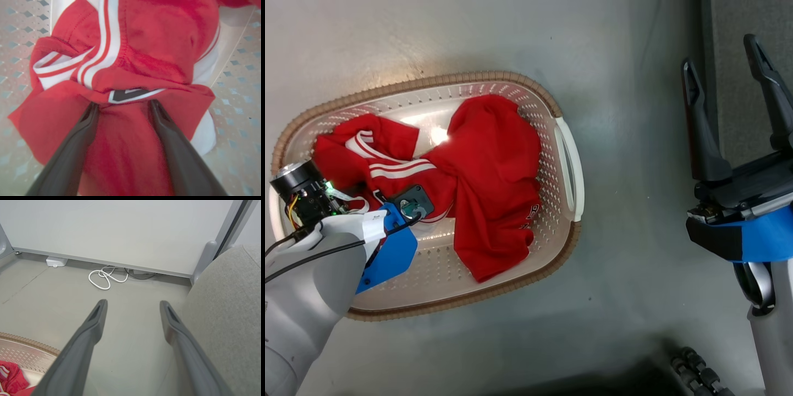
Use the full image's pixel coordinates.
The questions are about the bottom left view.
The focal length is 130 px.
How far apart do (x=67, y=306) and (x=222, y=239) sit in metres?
0.644

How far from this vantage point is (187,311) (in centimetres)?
32.6

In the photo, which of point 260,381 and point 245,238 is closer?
point 260,381

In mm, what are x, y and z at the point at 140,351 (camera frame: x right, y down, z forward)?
(31, 170, 423)

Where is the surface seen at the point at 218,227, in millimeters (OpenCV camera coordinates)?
(314, -249, 451)

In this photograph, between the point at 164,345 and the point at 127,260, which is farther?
the point at 127,260

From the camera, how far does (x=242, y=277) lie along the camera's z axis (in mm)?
183

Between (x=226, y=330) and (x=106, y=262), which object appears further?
(x=106, y=262)

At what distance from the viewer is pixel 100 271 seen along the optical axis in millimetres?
680

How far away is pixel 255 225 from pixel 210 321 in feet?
1.523

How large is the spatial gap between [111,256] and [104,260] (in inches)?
1.91

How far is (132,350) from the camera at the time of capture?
1.392 feet

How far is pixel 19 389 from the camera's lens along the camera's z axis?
308mm

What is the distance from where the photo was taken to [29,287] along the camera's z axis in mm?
592

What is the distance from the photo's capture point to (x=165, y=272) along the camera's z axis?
24.45 inches

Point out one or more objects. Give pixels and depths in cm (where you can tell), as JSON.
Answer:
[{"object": "white cable", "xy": [105, 277]}, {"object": "floor", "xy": [43, 303], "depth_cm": 53.3}, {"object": "seat", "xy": [246, 322], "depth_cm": 14.5}]

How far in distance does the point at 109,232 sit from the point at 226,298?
0.496m

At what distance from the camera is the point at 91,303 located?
0.553 meters
